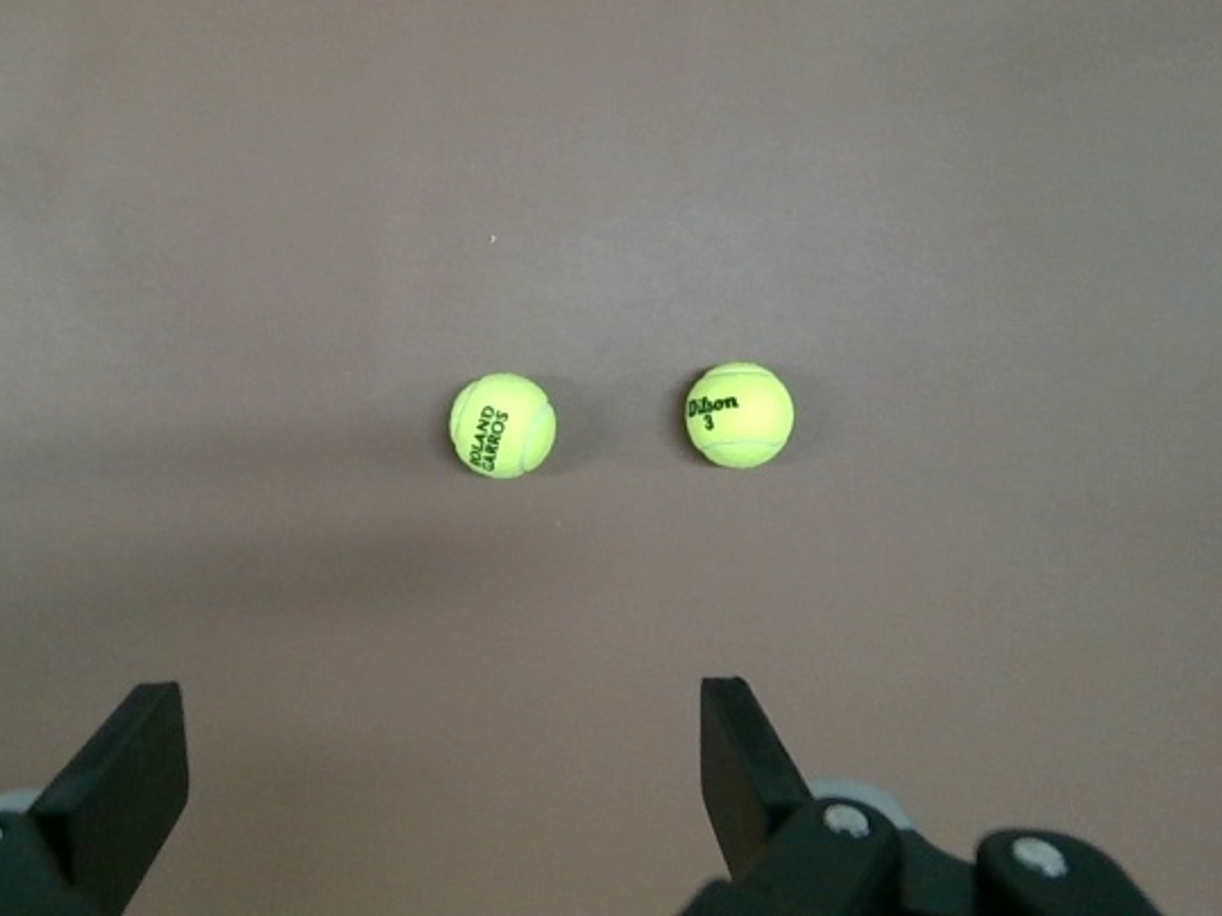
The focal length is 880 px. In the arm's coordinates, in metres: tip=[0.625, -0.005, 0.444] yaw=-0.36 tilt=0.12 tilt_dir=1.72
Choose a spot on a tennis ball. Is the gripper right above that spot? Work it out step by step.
Tennis ball: at (504, 422)
Where the gripper would land: (515, 463)
Gap right in the picture: about -0.006 m
Gap up in the picture: about 0.025 m
Picture right, in the arm's axes = (cos(yaw), sin(yaw)) = (cos(-0.36), sin(-0.36)) = (0.936, -0.352)
Picture up, in the arm's axes = (-sin(yaw), cos(yaw)) = (0.352, 0.936)
Move = gap right * picture right + gap up * picture up = -0.006 * (0.936, -0.352) + 0.025 * (0.352, 0.936) = (0.003, 0.026) m
Goal = tip + move = (0.625, -0.005) + (0.003, 0.026) = (0.628, 0.021) m
Distance to move = sqrt(0.003^2 + 0.026^2) = 0.026 m
Lined up (within 0.02 m)? 0.026 >= 0.02, so no
